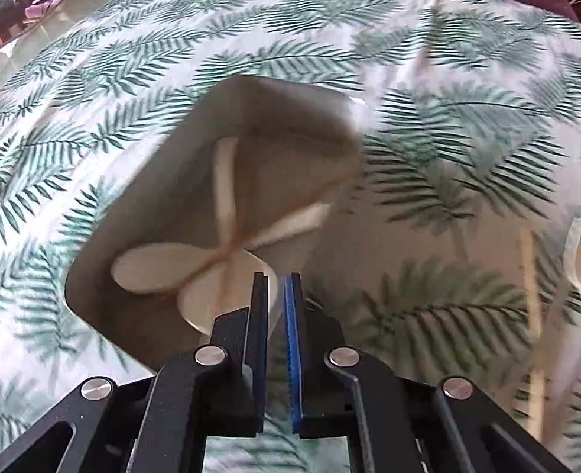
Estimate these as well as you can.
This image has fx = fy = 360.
Check: the spot at column 453, row 48 nearer than 0.2 metres to camera? True or false?
False.
Estimate the distance between the camera and the spot at column 185, row 160.
0.254 metres.
How far does the spot at column 368, row 9 lie from the point of view of this shot?
0.412 metres.
Looking at this photo, what's the depth of the spot at column 552, row 356?
0.181 metres.
Check whether the spot at column 474, row 395 lies at a greater depth than the spot at column 75, row 1. True or false?
False.
Along the viewing direction, how far away is the spot at column 198, row 334?
0.208 metres.
What's the distance between the spot at column 198, row 334 and the spot at column 75, row 1?
0.863 metres.
